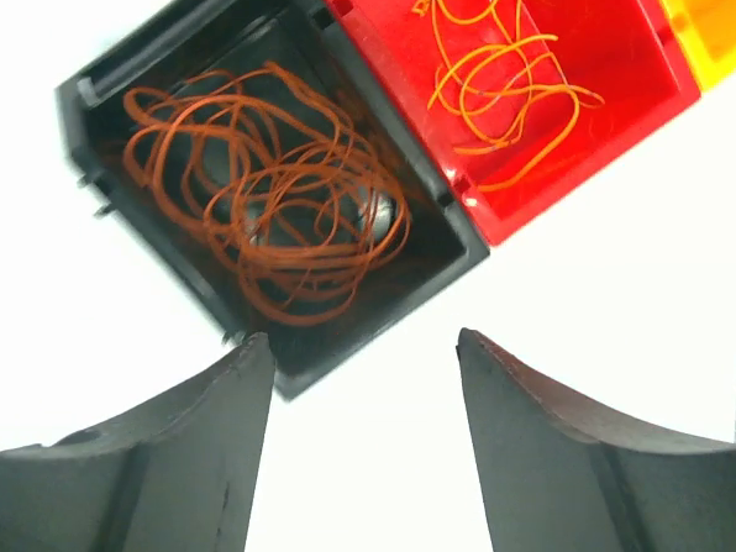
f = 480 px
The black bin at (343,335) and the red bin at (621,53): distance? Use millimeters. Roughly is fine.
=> 189
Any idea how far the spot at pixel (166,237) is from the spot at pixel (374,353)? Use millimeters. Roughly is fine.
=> 153
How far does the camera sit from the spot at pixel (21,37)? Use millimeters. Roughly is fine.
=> 245
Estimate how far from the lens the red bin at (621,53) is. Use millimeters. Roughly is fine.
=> 230
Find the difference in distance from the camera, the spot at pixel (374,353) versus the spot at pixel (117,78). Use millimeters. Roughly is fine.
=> 89
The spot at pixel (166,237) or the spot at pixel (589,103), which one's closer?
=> spot at pixel (166,237)
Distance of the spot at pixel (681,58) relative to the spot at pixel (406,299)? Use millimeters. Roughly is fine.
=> 163
